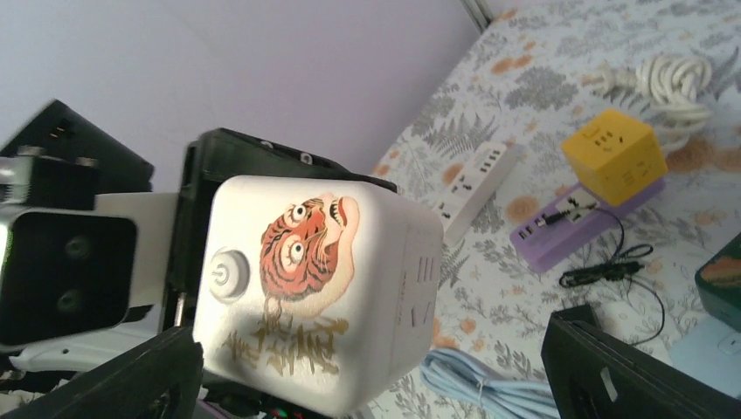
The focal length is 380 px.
To line the white strip at (476, 187) up vertically with the yellow cube socket at (612, 153) in the picture, must the white strip at (476, 187) slide to the left?
Options: no | yes
no
Working left-to-right across the frame, which of the white strip at (476, 187) and the yellow cube socket at (612, 153) gets handled last, the yellow cube socket at (612, 153) or the white strip at (476, 187)?
Options: the white strip | the yellow cube socket
the yellow cube socket
Scanning the photo bottom row first and moving up, which gets encountered later, the purple strip at (577, 229) or the yellow cube socket at (612, 153)?
Options: the purple strip | the yellow cube socket
the yellow cube socket
Hooking the purple strip at (577, 229) and towing it leftward across the picture would take it which way, away from the centre or toward the centre?
Options: away from the centre | toward the centre
toward the centre
